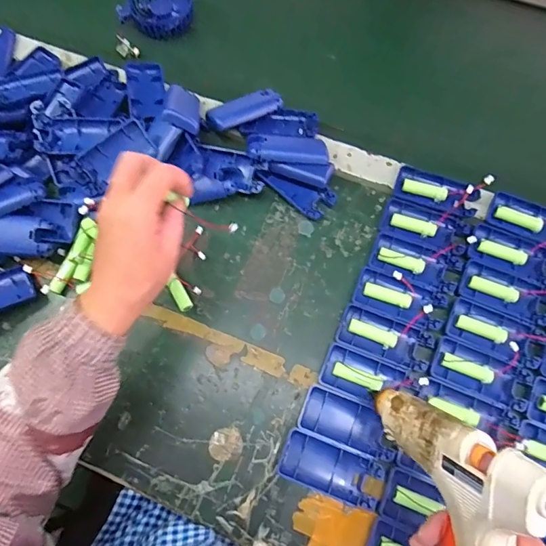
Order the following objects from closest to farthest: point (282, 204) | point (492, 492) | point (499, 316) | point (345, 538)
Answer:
point (492, 492), point (345, 538), point (499, 316), point (282, 204)

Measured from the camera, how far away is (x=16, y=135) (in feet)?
1.630

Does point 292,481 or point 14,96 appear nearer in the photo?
point 292,481

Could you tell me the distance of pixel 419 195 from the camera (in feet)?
1.584

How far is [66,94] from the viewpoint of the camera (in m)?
0.520

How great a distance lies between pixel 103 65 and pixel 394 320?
493 mm

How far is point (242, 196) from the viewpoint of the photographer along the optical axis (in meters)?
0.498

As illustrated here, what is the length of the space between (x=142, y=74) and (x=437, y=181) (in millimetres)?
384

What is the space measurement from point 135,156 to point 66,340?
0.149 m

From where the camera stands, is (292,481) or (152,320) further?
(152,320)

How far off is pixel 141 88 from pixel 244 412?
1.325 ft

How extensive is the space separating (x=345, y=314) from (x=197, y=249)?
0.592 feet

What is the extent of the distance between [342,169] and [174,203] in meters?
0.230

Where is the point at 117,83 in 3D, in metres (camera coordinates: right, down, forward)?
(-0.198, -0.242, 0.534)

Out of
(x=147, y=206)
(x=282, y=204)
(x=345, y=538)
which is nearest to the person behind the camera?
(x=147, y=206)

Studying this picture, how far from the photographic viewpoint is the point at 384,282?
0.457 metres

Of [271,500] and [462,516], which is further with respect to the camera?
[271,500]

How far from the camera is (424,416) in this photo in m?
0.309

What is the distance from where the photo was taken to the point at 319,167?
48.6 centimetres

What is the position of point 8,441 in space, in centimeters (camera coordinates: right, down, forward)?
(-18.7, 11.9, 29.6)

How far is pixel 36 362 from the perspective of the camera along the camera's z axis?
0.306 metres

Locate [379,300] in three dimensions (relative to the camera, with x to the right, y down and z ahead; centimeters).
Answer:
(11.3, 2.9, 44.5)

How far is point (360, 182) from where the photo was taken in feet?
1.633
